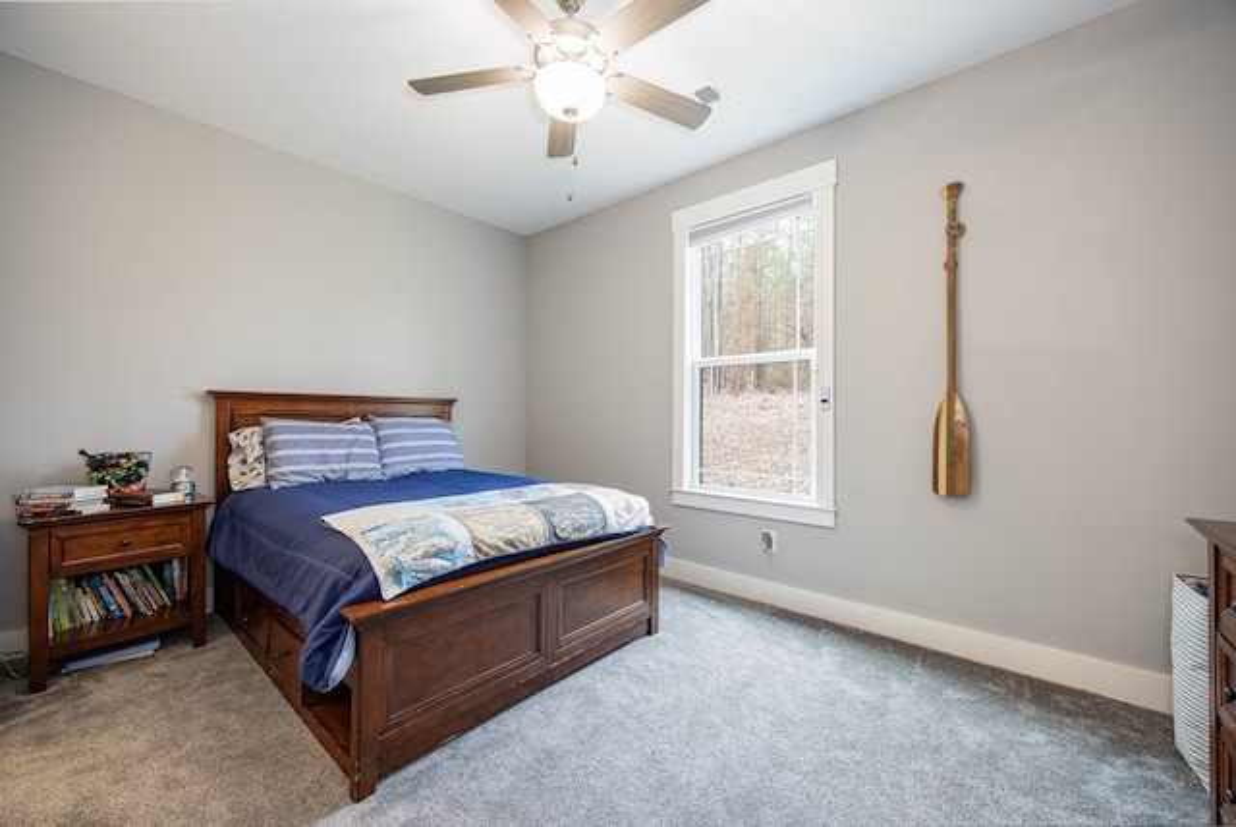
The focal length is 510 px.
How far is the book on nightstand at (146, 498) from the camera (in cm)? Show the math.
Edges: (108, 499), (192, 497)
Actual size: about 37.6 cm
Size in the image = sqrt((192 - 108)^2 + (499 - 497)^2) = 84 px
Depth = focal length * actual size / size in the image = 510 * 37.6 / 84 = 228.3 cm
